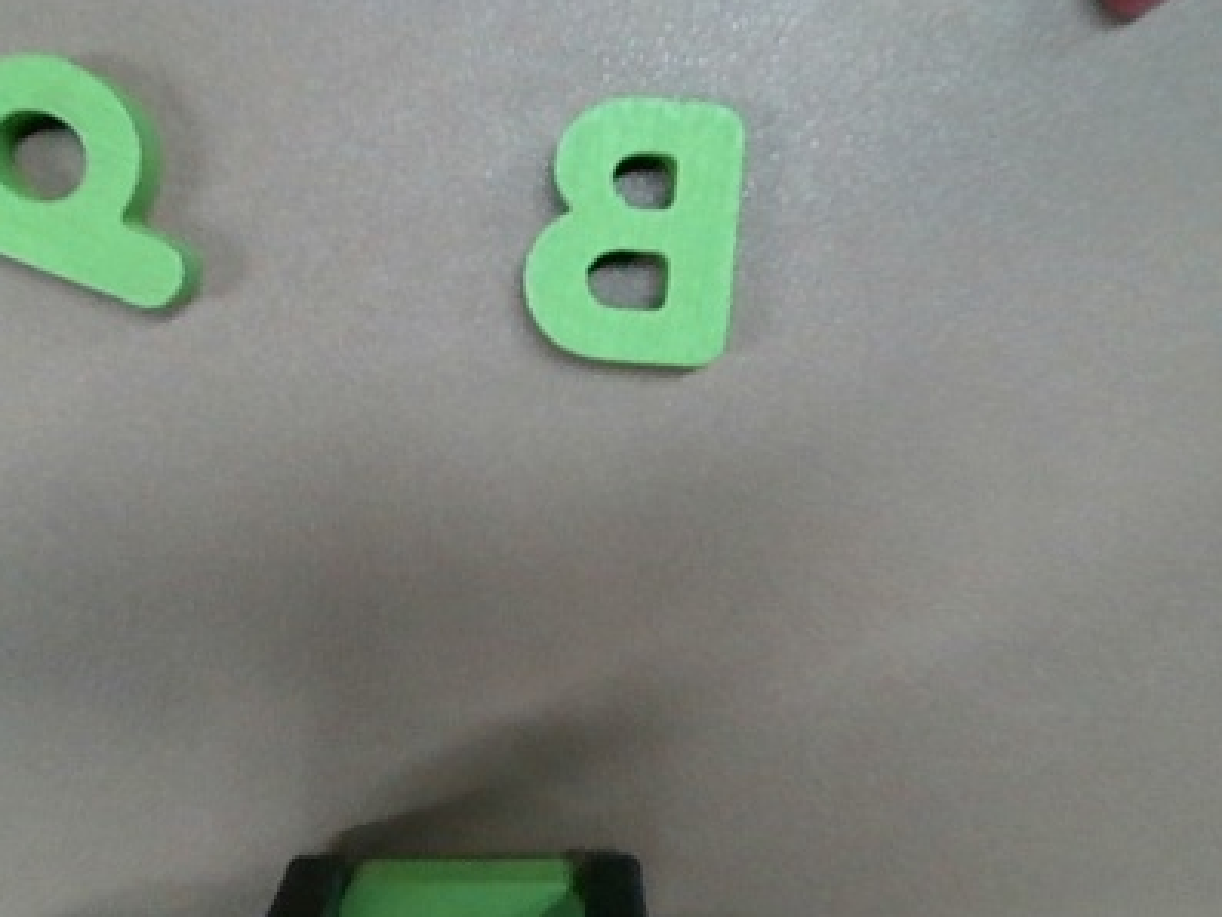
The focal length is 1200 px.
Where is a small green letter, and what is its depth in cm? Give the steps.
Pixel: (691, 140)
Endpoints: (621, 360), (644, 99)
Size in the image = sqrt((644 - 621)**2 + (360 - 99)**2) = 262 px
Physical size ~ 3.0 cm
Depth = focal length * physical size / size in the image = 1200 * 3.0 / 262 = 13.7 cm
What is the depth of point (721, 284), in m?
0.141
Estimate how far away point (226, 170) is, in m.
0.147
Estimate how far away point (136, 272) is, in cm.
14.2
